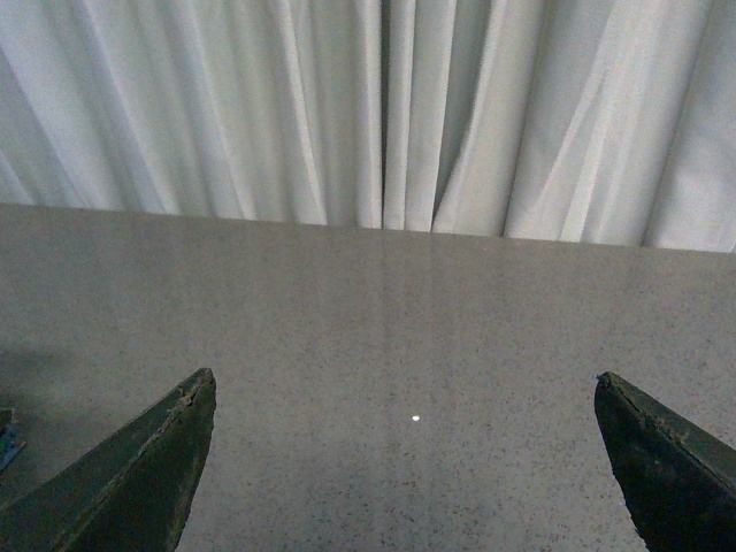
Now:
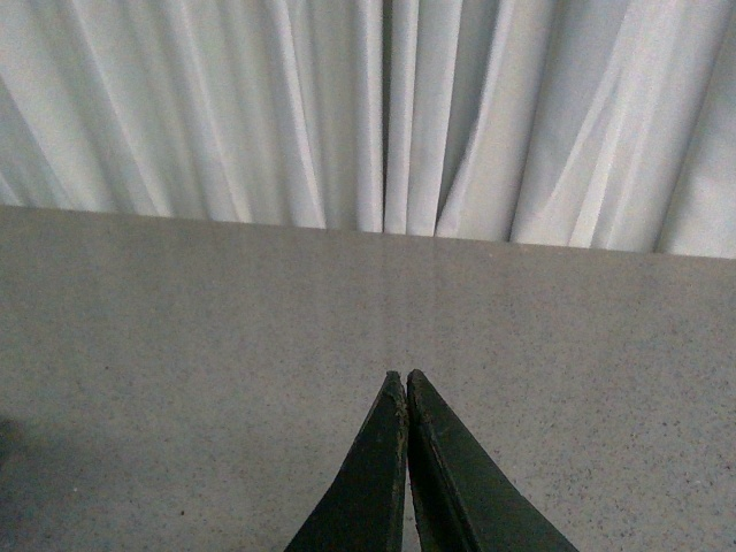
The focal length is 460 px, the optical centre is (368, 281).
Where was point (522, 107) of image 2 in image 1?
[514, 107]
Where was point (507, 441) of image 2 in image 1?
[498, 415]
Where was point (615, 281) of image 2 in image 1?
[603, 272]
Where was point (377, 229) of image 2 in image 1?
[377, 225]
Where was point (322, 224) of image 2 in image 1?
[324, 221]
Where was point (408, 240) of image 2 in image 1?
[406, 236]
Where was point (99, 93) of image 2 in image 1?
[110, 95]
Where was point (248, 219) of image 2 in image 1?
[253, 216]
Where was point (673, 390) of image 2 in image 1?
[654, 370]
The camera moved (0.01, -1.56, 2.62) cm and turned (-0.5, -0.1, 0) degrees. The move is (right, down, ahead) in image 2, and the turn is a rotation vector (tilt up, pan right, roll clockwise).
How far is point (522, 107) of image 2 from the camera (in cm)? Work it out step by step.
Same point in image 1: (514, 107)
Lens distortion: small
With the camera's turn undone = (514, 107) rotated by (0.5, 0.1, 0) degrees = (515, 102)
Parallax in x = 515 - 522 = -7 px, too small to triangulate
Estimated depth: about 53.2 cm
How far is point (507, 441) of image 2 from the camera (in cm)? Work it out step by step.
Same point in image 1: (498, 415)
Lens distortion: small
With the camera's turn undone = (498, 415) rotated by (0.5, 0.1, 0) degrees = (499, 411)
Parallax in y = 411 - 441 = -30 px
Pixels from centre = 411 - 281 = 130 px
Depth = (focal length * move down - pixels from centre * move ahead) / parallax = (460 * (-1.56) - 130 * 2.62) / (-30) = (-717.6 - 340.6) / (-30) = -1058.2 / (-30) = 35.3 cm
